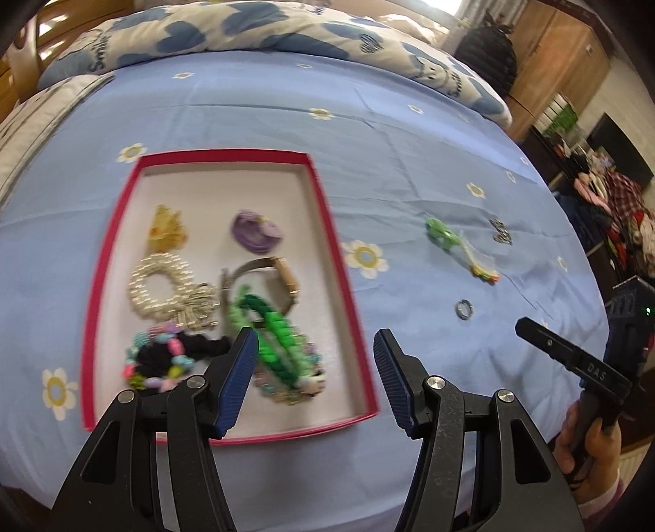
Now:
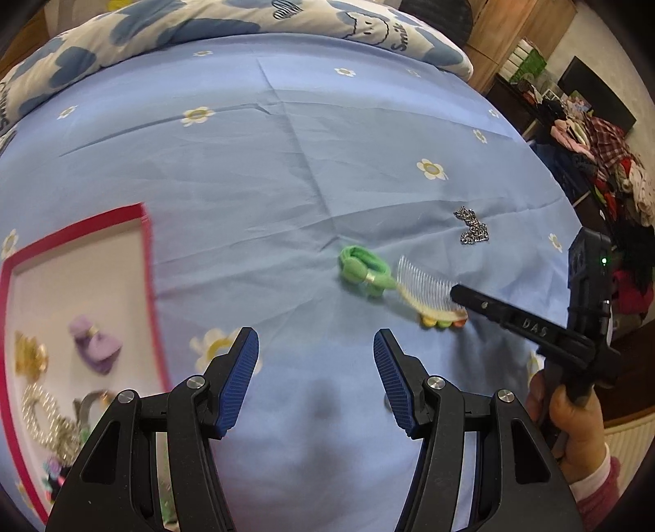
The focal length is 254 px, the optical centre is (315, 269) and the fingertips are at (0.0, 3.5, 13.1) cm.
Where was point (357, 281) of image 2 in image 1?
[437, 236]
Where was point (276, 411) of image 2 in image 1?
[397, 296]
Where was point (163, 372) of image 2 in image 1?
[335, 255]
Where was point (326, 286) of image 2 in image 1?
[420, 235]
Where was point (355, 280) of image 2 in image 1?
[437, 236]
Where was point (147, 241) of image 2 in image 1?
[315, 179]
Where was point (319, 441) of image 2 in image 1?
[422, 323]
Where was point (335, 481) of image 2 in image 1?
[433, 356]
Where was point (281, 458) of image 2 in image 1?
[400, 330]
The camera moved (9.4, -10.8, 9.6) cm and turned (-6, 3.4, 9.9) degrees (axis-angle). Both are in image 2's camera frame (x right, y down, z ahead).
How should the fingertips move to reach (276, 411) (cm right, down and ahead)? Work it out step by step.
In image 1: (397, 296)
Lens distortion: too large to triangulate
Depth by eye ≈ 15.2 cm
Right of the camera ≈ -2.7 cm
Down from the camera ≈ 9.6 cm
From the fingertips = (right, down, depth) - fingertips = (-2.7, 9.6, 15.2) - (0.0, 3.5, 13.1) = (-2.7, 6.1, 2.1) cm
Between the fingers? no
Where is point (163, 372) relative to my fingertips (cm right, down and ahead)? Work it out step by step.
In image 1: (335, 255)
Lens distortion: too large to triangulate
Depth by eye ≈ 13.4 cm
Right of the camera ≈ -10.0 cm
Down from the camera ≈ 6.7 cm
From the fingertips = (right, down, depth) - fingertips = (-10.0, 6.7, 13.4) - (0.0, 3.5, 13.1) = (-10.0, 3.2, 0.3) cm
Between the fingers? no
